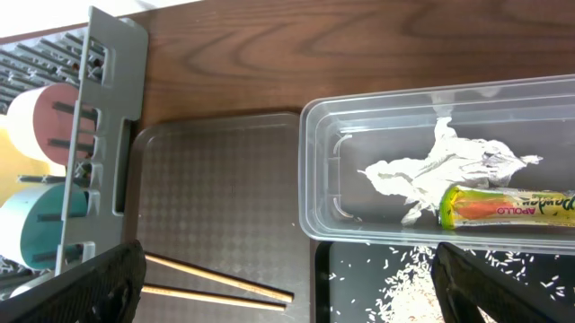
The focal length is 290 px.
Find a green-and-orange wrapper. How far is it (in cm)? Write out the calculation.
Position in the image: (473, 206)
Opposite edges: (507, 188), (507, 224)
Span in the image = 224 - 188 = 36 px
True span ≈ 3.5 cm
Distance = focal length * true span / span in the image = 290 * 3.5 / 36 = 28.2 cm
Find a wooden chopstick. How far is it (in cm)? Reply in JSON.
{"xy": [262, 291], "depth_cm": 37.0}
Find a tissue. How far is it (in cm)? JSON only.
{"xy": [472, 162], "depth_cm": 29.6}
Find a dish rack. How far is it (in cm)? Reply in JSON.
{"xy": [91, 56], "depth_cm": 41.1}
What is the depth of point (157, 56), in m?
0.486
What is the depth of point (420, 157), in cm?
33.5
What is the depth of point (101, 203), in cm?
40.9
